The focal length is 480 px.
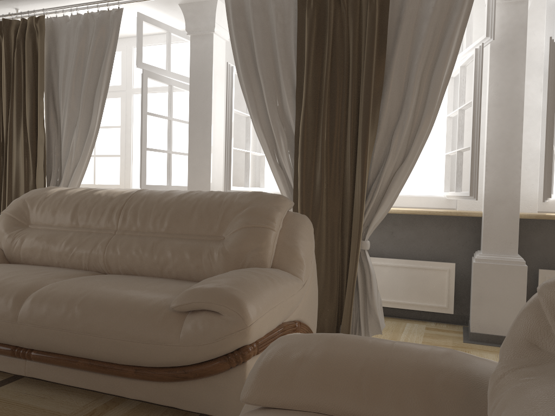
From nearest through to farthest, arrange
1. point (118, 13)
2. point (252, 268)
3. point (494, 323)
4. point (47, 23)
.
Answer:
1. point (252, 268)
2. point (494, 323)
3. point (118, 13)
4. point (47, 23)

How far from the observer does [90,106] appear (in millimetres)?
3636

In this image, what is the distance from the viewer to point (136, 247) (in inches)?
96.2

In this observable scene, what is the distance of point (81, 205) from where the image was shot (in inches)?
107

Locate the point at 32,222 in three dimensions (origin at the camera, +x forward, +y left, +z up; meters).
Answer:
(2.82, 1.44, -0.09)

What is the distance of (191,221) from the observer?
2439 mm

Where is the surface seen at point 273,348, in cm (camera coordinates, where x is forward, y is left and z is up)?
(110, 1, -32)

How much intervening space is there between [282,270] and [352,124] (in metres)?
1.06

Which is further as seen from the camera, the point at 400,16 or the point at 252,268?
the point at 400,16

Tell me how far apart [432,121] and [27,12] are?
3121 millimetres

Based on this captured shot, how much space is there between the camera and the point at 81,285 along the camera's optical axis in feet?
6.82

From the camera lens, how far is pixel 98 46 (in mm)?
3557

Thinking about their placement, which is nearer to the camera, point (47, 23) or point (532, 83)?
point (532, 83)

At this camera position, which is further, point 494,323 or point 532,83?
point 532,83

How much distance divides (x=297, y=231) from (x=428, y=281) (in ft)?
4.60

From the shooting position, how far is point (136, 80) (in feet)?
14.7

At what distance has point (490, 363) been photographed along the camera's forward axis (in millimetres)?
1017

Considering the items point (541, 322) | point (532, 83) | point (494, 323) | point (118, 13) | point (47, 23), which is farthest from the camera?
point (47, 23)

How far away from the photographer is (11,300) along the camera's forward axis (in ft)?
6.71

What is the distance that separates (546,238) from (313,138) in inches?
67.3

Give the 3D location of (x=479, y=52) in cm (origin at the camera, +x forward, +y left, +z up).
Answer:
(280, -118, 91)

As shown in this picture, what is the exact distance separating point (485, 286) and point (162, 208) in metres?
1.98

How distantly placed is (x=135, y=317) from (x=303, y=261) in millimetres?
844
